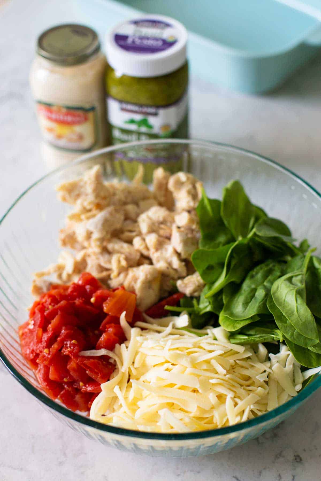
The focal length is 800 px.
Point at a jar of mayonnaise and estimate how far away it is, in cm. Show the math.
Pixel: (69, 92)
Opposite edges: (68, 25), (71, 159)
Size in the image = sqrt((71 - 68)^2 + (159 - 25)^2) = 134 px
Physical size ≈ 14.0 cm
Distance = focal length * physical size / size in the image = 800 * 14.0 / 134 = 83.6 cm
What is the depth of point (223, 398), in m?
0.631
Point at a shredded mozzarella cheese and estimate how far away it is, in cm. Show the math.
Pixel: (190, 380)
Opposite edges: (101, 384), (315, 371)
Size in the image = sqrt((315 - 101)^2 + (384 - 371)^2) = 214 px
Physical size ≈ 17.0 cm
Distance = focal length * physical size / size in the image = 800 * 17.0 / 214 = 63.6 cm
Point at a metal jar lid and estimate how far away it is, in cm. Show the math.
Pixel: (68, 44)
Opposite edges: (36, 46), (99, 42)
Size in the image = sqrt((99 - 36)^2 + (46 - 42)^2) = 63 px
Physical size ≈ 6.5 cm
Distance = focal length * physical size / size in the image = 800 * 6.5 / 63 = 82.5 cm
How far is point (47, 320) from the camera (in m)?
0.677
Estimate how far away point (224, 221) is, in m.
0.730
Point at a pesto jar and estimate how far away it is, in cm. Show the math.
Pixel: (148, 88)
Opposite edges: (146, 16), (149, 170)
Size in the image = sqrt((149 - 146)^2 + (170 - 16)^2) = 154 px
Physical size ≈ 15.7 cm
Distance = focal length * physical size / size in the image = 800 * 15.7 / 154 = 81.6 cm
